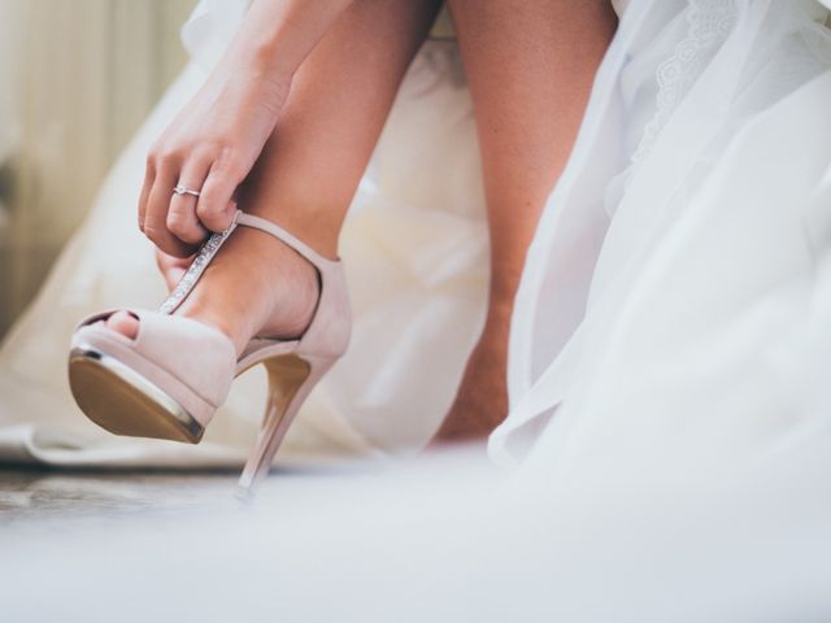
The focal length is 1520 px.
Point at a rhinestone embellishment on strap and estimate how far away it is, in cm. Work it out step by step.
Location: (196, 269)
Endpoints: (162, 313), (238, 210)
Apparent size = sqrt((238 - 162)^2 + (313 - 210)^2) = 128 px
Physical size ≈ 8.7 cm
Distance from the camera = focal length * physical size / apparent size = 1520 * 8.7 / 128 = 103.3 cm
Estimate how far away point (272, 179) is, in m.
1.086
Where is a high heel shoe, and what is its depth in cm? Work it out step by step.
Location: (207, 361)
Endpoints: (77, 397), (349, 322)
Apparent size = sqrt((349 - 77)^2 + (397 - 322)^2) = 282 px
Physical size ≈ 18.1 cm
Distance from the camera = focal length * physical size / apparent size = 1520 * 18.1 / 282 = 97.6 cm
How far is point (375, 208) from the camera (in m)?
1.327
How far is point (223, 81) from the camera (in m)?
1.046
